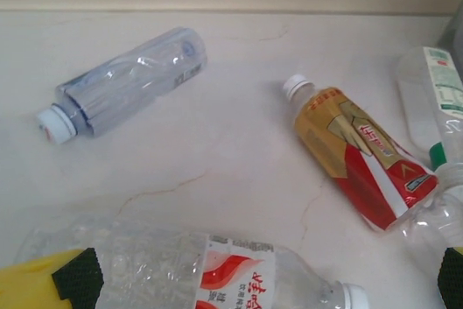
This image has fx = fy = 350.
To reach the red-white bottle located at 236,287, the hand has to go left.
Moving straight along its axis, the tool tip reaches the level of the red-white bottle located at 236,287 after 3.1 in.
From the hand's current position, the green-white bottle located at 437,103 is to the right.
To be aimed dead at the red-white bottle located at 236,287, I should move in my camera view down.
The forward distance from the fingertips along the gripper's axis to the green-white bottle located at 437,103 is 11.3 in.
